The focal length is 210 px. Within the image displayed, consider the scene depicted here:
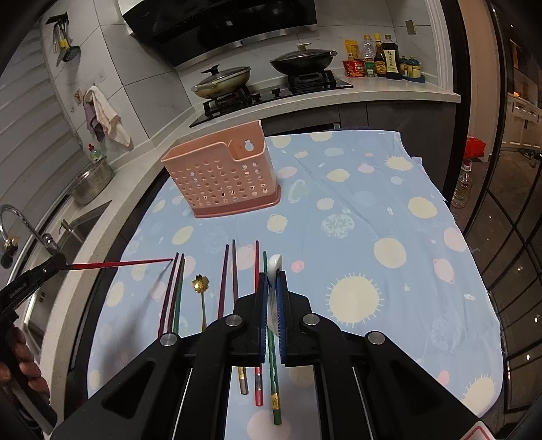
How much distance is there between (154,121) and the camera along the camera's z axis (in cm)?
82.1

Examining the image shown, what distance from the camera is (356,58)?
88.1cm

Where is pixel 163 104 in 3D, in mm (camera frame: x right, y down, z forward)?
(-591, -670, 881)

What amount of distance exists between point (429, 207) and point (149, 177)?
0.77m

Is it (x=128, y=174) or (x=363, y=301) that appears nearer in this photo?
(x=363, y=301)

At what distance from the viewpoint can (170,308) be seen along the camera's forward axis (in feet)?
0.93

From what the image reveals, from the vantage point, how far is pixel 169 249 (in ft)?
1.25

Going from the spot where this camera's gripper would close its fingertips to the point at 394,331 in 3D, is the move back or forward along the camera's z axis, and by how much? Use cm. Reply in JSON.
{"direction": "forward", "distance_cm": 5.7}

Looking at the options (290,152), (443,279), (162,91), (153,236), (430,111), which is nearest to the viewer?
(443,279)

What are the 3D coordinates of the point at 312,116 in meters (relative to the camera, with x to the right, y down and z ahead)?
(0.159, -0.435, 0.733)

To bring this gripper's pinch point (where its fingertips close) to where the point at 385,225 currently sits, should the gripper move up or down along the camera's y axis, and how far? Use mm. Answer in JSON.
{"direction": "up", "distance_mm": 40}

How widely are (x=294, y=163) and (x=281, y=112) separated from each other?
38.1 cm

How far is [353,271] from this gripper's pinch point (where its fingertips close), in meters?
0.16

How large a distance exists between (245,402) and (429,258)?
29.6 cm

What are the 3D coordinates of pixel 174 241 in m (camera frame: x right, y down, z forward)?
(-0.196, 0.028, 0.391)

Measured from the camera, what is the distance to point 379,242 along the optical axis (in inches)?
10.72

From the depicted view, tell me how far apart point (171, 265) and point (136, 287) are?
0.09 m

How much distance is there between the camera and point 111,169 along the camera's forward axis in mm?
861

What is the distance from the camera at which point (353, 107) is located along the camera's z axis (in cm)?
68.7

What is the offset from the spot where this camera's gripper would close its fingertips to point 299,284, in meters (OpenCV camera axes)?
(0.034, 0.038, 0.136)

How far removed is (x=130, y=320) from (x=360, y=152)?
1.949ft

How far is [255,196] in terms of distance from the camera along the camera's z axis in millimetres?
377

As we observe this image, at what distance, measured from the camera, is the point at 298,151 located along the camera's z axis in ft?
1.66

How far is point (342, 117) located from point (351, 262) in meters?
0.69

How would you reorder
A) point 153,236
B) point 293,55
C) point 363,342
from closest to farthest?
point 363,342
point 153,236
point 293,55

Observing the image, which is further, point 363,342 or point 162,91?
point 162,91
